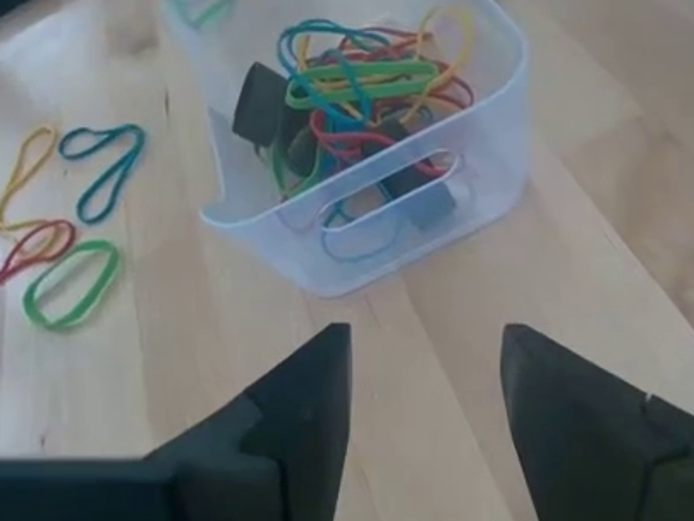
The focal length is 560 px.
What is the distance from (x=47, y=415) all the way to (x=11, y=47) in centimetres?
42.8

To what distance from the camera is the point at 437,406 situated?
0.224 meters

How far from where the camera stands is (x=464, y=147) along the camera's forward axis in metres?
0.207

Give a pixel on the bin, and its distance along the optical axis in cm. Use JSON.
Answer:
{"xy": [371, 133], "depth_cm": 27.2}

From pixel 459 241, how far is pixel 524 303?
0.146ft

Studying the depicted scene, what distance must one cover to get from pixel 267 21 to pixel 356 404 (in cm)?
30.5

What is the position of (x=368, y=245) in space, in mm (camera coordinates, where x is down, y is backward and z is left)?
(-7, -257, -10)

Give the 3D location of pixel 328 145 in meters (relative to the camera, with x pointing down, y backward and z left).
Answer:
(-0.058, -0.284, 0.009)

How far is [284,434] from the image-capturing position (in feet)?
0.213

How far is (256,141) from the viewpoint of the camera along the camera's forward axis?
1.027ft

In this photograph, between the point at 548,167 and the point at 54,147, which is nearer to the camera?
the point at 548,167

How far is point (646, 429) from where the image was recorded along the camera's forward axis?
2.58 inches

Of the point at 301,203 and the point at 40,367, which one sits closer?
the point at 301,203

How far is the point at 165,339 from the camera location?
0.296 meters

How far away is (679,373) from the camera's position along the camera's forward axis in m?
0.196

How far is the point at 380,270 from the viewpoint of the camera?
0.266 m

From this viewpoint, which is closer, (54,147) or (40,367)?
(40,367)

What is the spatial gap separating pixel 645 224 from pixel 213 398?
8.21 inches
